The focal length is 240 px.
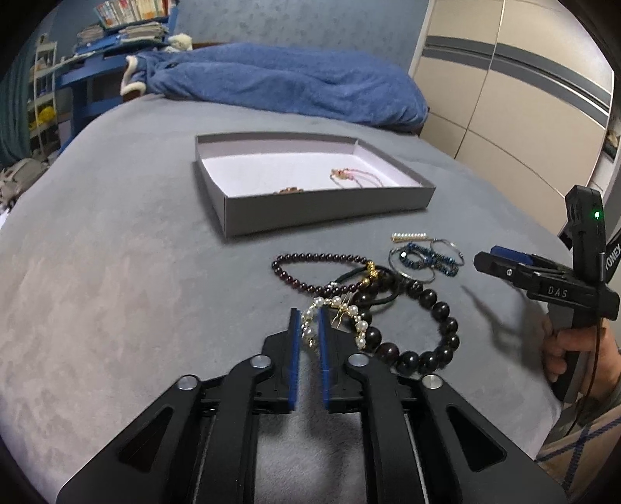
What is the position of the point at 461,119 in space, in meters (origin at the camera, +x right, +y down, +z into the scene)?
(1.054, -0.954, 1.219)

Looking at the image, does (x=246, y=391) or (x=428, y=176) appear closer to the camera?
(x=246, y=391)

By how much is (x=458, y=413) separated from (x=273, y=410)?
57 millimetres

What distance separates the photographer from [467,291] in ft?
0.654

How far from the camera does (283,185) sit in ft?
0.884

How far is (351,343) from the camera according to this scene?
0.090 metres

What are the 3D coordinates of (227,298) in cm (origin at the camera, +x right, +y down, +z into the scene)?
(-5.2, 2.7, 14.2)

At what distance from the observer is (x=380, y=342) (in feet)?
0.440

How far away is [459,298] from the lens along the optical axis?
0.189 metres

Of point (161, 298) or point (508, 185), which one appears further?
point (508, 185)

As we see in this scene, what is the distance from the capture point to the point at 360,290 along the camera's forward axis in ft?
0.519

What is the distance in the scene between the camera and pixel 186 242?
0.559 feet

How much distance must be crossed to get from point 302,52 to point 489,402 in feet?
4.638

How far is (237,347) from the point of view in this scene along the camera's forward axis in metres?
0.119

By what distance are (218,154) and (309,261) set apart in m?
0.227

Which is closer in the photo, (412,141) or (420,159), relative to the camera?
(420,159)

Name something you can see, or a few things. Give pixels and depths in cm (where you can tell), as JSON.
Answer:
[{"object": "dark red bead bracelet", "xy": [310, 258]}, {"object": "blue bead bracelet", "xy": [427, 259]}, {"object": "big black bead bracelet", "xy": [434, 330]}, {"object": "blue blanket", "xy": [287, 81], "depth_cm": 78.8}, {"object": "pearl bracelet", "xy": [355, 316]}, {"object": "grey box", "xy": [326, 215], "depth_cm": 22.1}]

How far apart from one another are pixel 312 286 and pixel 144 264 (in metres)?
0.124
